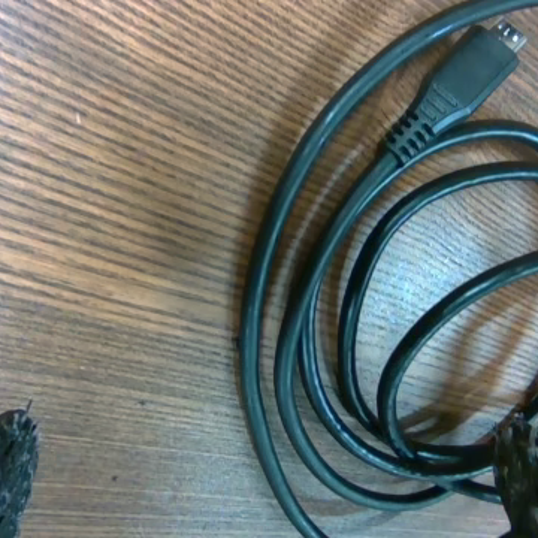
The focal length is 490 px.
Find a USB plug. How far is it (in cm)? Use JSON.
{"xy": [478, 62], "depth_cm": 12.1}
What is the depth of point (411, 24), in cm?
12.3
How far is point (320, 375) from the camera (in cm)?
15.0
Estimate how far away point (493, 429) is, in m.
0.195
